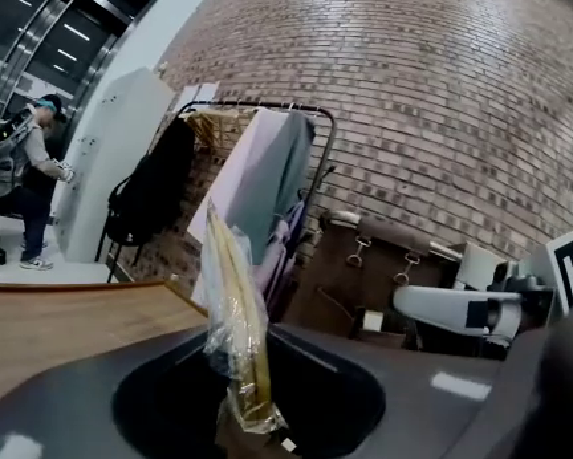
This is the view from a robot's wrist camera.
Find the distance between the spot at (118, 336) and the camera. 272 millimetres
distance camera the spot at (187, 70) 1524 millimetres
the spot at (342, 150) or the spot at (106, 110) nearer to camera the spot at (342, 150)
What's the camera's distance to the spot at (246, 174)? 579 millimetres
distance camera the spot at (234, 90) 1274 millimetres
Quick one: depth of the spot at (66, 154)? 1306 millimetres
